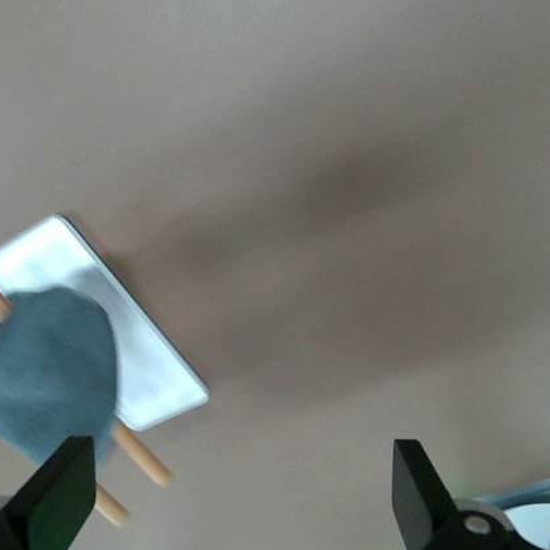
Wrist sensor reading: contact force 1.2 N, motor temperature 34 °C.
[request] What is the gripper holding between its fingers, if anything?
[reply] The gripper isn't holding anything between its fingers.
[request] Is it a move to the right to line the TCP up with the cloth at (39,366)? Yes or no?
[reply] No.
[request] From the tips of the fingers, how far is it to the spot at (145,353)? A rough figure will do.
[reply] The gap between the jaw tips and the spot at (145,353) is about 0.38 metres.
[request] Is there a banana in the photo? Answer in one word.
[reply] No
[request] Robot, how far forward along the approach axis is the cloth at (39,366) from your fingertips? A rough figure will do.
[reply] In the gripper's forward direction, the gap from the tips to the cloth at (39,366) measures 0.22 metres.
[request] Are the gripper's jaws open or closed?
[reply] The gripper's jaws are open.
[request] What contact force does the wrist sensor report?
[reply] The wrist sensor reports a contact force of 1.2 N.
